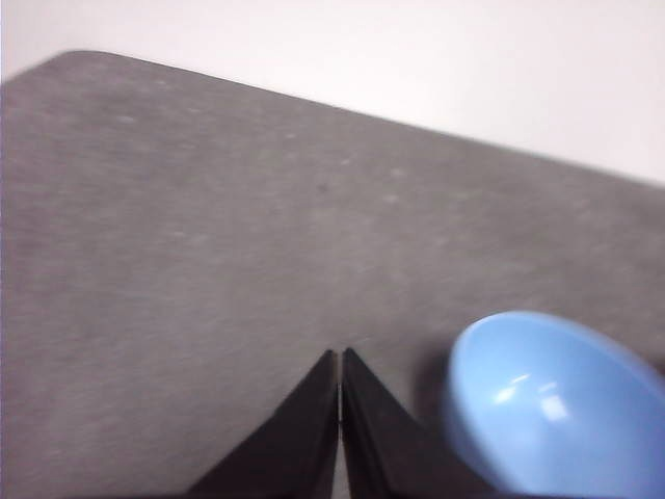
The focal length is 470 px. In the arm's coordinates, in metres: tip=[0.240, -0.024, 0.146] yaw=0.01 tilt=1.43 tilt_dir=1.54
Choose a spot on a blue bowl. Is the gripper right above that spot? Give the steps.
Blue bowl: at (556, 406)
Going straight down, the gripper lands: below the picture
Gap right in the picture ≈ 0.164 m
Gap up in the picture ≈ 0.114 m
Picture right, in the arm's axes = (cos(yaw), sin(yaw)) = (cos(0.01), sin(0.01)) = (1.000, 0.010)
Picture up, in the arm's axes = (-sin(yaw), cos(yaw)) = (-0.010, 1.000)
Move = gap right × picture right + gap up × picture up = 0.164 × (1.000, 0.010) + 0.114 × (-0.010, 1.000) = (0.163, 0.116) m
New position = tip + move = (0.240, -0.024) + (0.163, 0.116) = (0.403, 0.092) m
Length of the move = √(0.163² + 0.116²) = 0.200 m
Lined up (within 0.02 m)? 0.200 ≥ 0.02, so no
